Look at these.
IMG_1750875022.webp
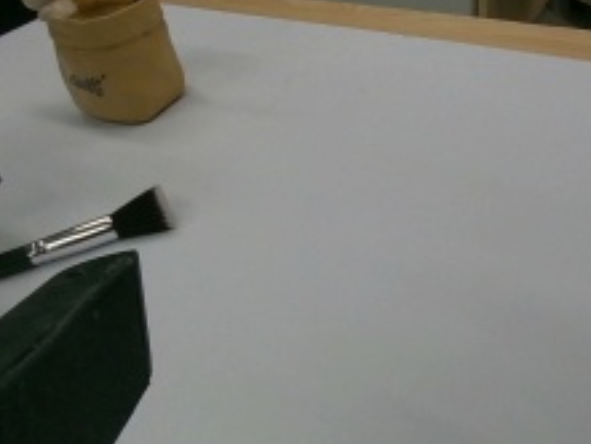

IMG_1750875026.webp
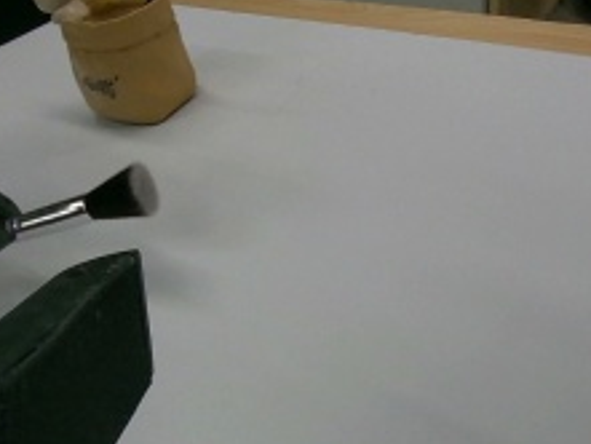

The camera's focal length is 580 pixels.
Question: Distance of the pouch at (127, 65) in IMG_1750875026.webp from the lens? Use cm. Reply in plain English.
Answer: It's about 39.9 cm away.

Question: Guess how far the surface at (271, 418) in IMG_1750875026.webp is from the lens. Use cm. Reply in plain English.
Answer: 22.5 cm.

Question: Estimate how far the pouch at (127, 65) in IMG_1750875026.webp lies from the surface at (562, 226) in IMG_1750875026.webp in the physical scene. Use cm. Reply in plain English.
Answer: 29.2 cm or so.

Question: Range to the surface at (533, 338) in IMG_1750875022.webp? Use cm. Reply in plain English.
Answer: The surface at (533, 338) in IMG_1750875022.webp sits about 22.7 cm away.

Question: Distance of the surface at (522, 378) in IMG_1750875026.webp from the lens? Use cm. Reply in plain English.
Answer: Its depth is about 21.4 cm.

